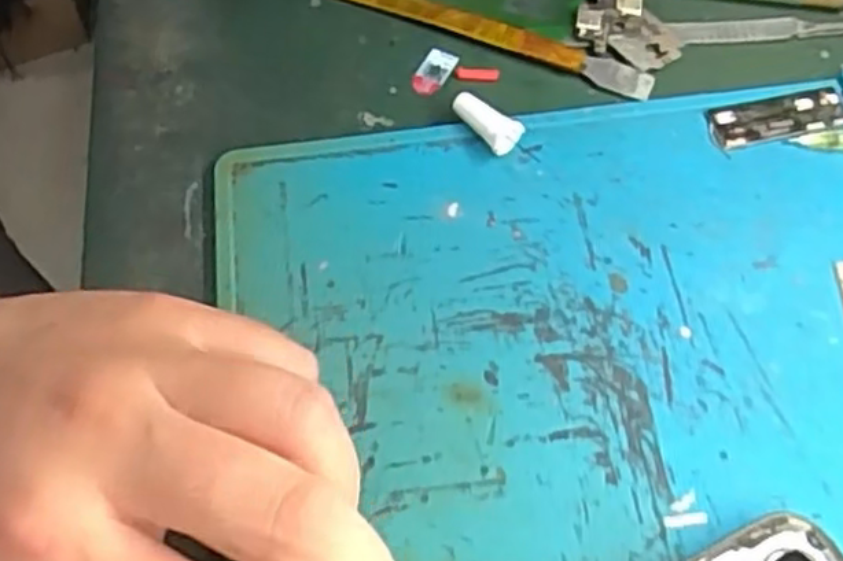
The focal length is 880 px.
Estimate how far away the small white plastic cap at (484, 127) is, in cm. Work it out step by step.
Edge pixels: (451, 104), (518, 143)
Physical size ≈ 2.5 cm
Apparent size = √((518 - 451)² + (143 - 104)²) = 78 px
Depth = focal length · physical size / apparent size = 880 · 2.5 / 78 = 28.2 cm
